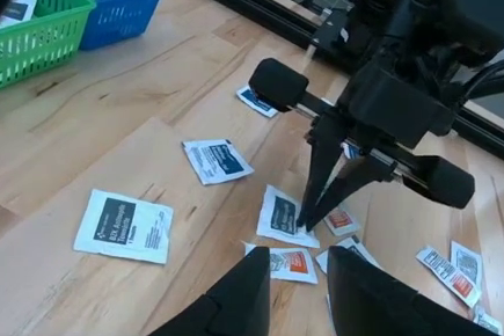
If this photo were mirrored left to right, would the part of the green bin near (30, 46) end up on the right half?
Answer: yes
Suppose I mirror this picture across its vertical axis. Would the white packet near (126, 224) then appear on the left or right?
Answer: right
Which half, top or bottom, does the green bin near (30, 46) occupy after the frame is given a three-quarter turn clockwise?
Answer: bottom
